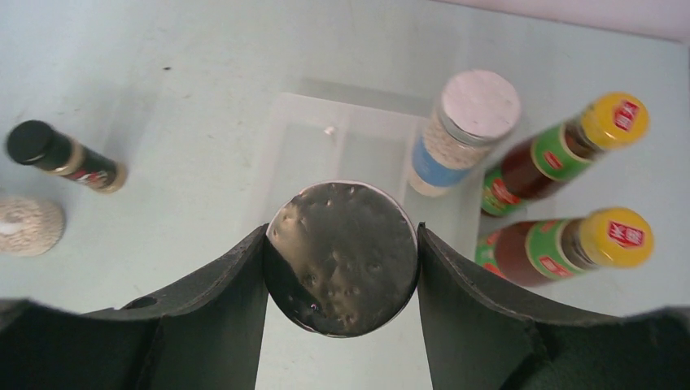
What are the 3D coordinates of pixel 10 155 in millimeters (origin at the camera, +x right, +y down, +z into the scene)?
(-282, -33, 291)

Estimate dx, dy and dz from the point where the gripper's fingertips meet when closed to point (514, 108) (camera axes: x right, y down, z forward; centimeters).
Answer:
(11.9, -7.8, 9.7)

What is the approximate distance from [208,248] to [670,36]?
619 millimetres

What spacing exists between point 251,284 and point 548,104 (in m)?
0.434

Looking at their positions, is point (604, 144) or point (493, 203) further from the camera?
point (493, 203)

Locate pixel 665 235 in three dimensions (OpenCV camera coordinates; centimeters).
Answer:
(34.9, 4.4, 38.1)

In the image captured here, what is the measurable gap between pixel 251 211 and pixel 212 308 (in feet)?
1.042

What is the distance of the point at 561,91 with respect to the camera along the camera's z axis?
1.389 ft

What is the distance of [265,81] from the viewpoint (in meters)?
0.426

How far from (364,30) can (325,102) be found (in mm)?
127

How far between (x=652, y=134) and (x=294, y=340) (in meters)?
0.471

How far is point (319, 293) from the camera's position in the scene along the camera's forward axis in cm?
12.0

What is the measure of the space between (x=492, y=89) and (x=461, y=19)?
25.2 centimetres

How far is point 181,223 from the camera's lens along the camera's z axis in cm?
38.2

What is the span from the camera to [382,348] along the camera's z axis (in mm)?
351

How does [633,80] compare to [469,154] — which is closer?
[469,154]

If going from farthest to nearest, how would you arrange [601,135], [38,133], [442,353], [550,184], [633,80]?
[633,80] → [38,133] → [550,184] → [601,135] → [442,353]

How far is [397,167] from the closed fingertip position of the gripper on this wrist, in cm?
25.9

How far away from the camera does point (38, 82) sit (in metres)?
0.424

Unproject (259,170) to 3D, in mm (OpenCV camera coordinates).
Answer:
(-100, -28, 397)

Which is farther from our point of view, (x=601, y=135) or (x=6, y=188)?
(x=6, y=188)

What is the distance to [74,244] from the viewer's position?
0.376 meters

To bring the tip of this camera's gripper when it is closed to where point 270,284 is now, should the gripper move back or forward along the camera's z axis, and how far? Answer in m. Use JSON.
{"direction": "back", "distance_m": 0.026}

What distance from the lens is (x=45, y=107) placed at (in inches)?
16.38

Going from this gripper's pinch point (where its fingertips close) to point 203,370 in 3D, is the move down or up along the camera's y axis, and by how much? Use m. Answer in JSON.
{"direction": "down", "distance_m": 0.020}

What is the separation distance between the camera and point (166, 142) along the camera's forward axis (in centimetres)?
40.6

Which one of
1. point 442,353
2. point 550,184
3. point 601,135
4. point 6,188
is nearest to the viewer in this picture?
point 442,353
